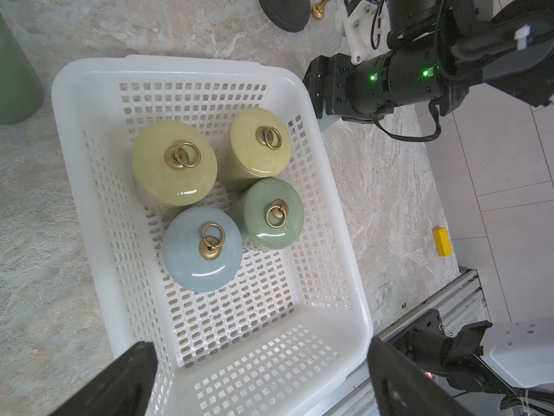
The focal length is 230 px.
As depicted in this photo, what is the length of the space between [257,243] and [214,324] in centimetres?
12.3

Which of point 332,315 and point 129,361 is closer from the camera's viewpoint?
point 129,361

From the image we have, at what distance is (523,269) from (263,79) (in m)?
0.724

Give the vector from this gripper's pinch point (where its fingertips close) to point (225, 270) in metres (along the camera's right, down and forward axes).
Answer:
(-0.047, 0.005, 0.133)

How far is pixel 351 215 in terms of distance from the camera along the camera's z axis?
44.9 cm

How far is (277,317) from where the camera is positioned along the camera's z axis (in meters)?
0.342

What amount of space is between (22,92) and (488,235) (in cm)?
90.2

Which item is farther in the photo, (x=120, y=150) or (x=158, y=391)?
(x=120, y=150)

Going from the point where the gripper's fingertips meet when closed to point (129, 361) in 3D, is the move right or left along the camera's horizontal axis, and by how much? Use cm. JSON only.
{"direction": "left", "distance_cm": 4.6}

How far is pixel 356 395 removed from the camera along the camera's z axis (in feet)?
1.290

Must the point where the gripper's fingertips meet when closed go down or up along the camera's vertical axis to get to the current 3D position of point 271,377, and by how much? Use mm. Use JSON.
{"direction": "down", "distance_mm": 123}

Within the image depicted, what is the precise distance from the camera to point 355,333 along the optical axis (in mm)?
299

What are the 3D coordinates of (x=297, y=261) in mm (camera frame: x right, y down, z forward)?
(32, 79, 362)

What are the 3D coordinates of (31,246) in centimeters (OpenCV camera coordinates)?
(-25.4, 3.7, 22.5)

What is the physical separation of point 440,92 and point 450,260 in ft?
1.585

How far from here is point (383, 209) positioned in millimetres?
495

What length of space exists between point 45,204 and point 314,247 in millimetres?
319

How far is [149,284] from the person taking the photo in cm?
25.7

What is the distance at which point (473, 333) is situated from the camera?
0.382 metres

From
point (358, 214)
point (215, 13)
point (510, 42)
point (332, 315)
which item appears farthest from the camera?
point (358, 214)

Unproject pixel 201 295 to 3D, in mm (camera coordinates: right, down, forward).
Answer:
(-99, 108, 295)

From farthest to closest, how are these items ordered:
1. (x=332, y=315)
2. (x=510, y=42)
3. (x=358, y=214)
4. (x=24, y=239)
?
(x=358, y=214), (x=332, y=315), (x=24, y=239), (x=510, y=42)

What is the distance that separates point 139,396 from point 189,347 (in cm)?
22.9

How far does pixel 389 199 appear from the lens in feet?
1.671

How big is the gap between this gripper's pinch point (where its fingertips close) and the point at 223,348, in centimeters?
24.4

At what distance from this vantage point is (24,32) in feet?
0.825

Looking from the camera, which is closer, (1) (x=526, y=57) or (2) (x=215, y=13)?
(1) (x=526, y=57)
